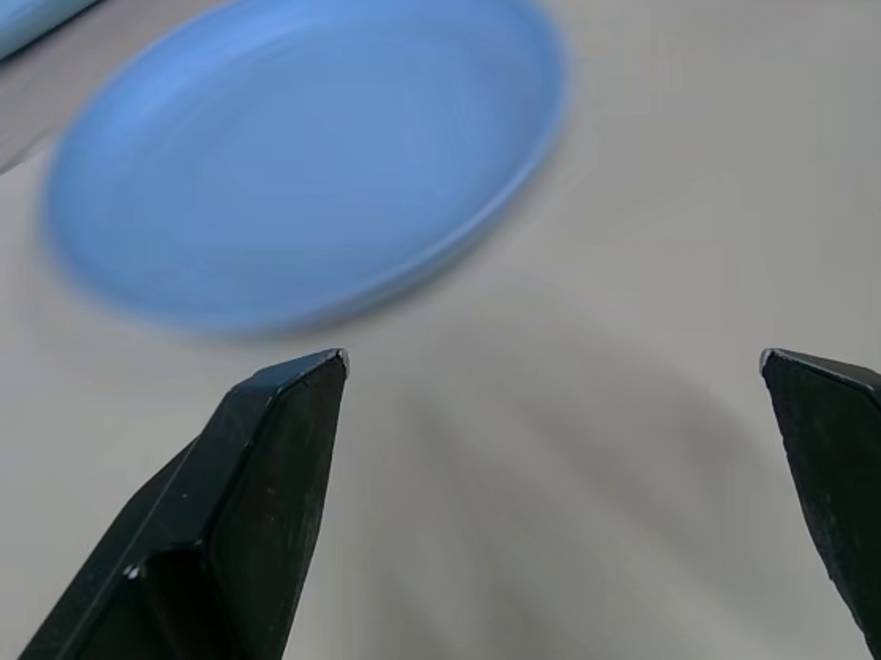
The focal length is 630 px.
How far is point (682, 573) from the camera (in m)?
0.126
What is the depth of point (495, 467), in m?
0.152
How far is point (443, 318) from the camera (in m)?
0.179
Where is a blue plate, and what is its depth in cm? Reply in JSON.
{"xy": [226, 146], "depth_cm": 24.8}
